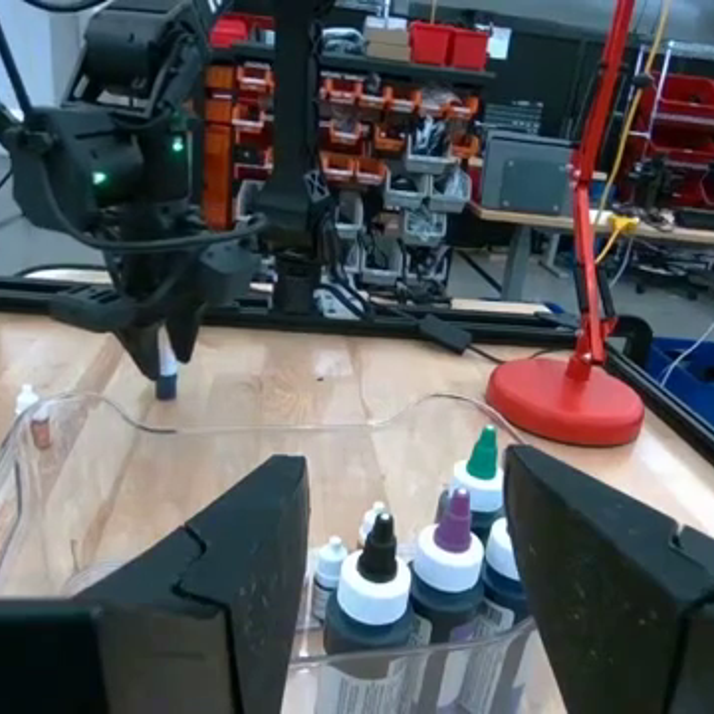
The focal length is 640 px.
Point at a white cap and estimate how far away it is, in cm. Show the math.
Position in the image: (371, 601)
Endpoints: (339, 583), (407, 596)
Span in the image = sqrt((407 - 339)^2 + (596 - 583)^2) = 69 px
Physical span: about 2.6 cm
Depth = focal length * physical span / span in the image = 640 * 2.6 / 69 = 24.1 cm
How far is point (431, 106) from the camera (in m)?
2.163
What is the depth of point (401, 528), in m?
0.433
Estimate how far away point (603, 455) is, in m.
0.557
